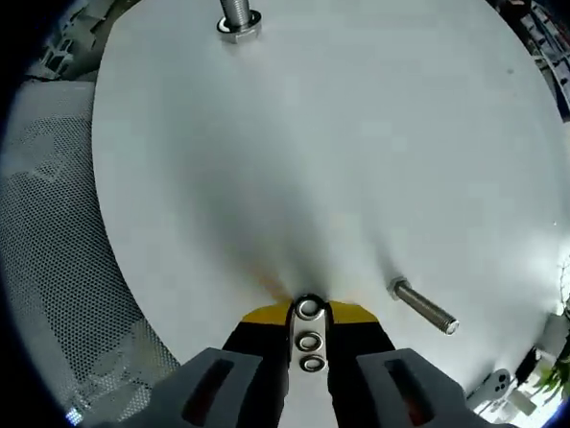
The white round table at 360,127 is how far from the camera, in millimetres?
Approx. 118 mm

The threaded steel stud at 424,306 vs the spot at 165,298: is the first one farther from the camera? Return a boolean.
False

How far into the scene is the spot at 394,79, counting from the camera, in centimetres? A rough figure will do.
Approx. 12 cm

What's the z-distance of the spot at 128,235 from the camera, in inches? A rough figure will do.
Approx. 5 in

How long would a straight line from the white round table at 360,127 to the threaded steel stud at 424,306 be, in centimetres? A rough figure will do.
Approx. 12 cm

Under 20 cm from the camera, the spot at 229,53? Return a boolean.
True

